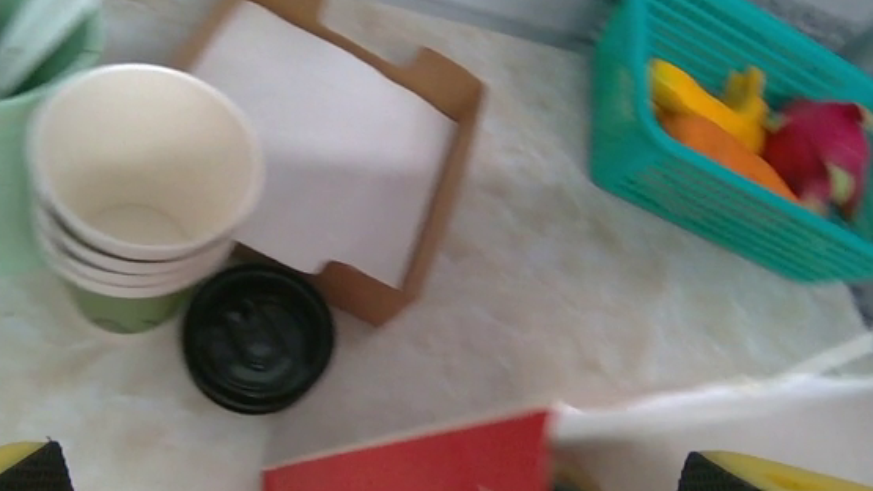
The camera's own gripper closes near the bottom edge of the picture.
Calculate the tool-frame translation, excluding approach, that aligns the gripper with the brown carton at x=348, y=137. left 1.9 cm; down 5.8 cm
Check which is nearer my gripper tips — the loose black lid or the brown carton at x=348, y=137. loose black lid
